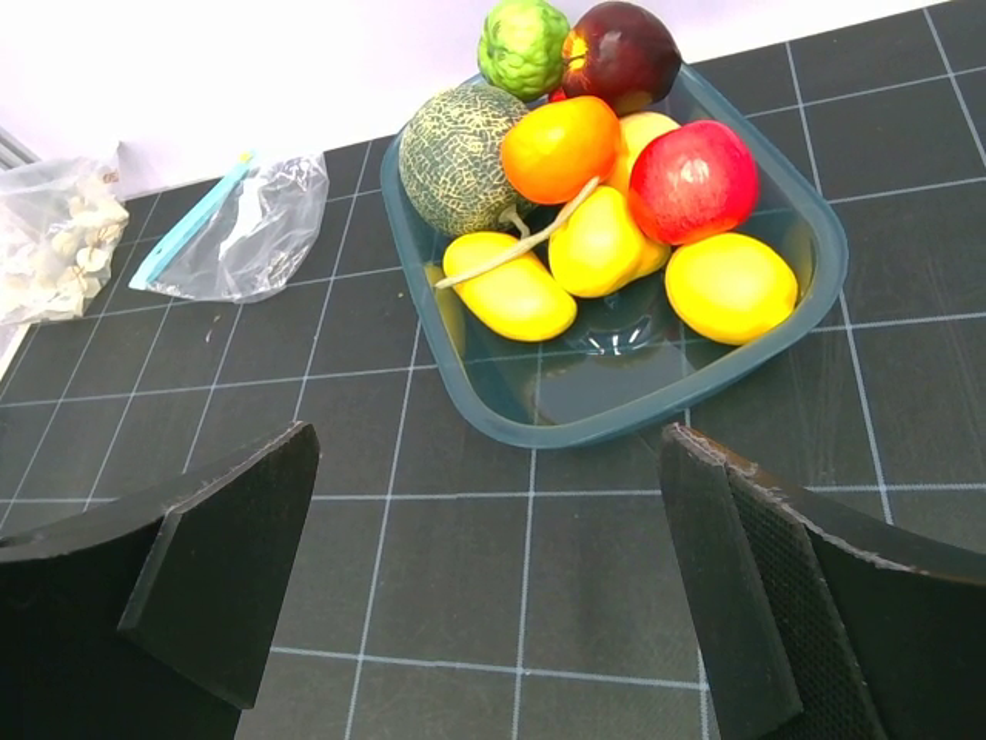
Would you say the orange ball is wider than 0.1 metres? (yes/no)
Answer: No.
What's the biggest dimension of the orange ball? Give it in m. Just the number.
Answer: 0.081
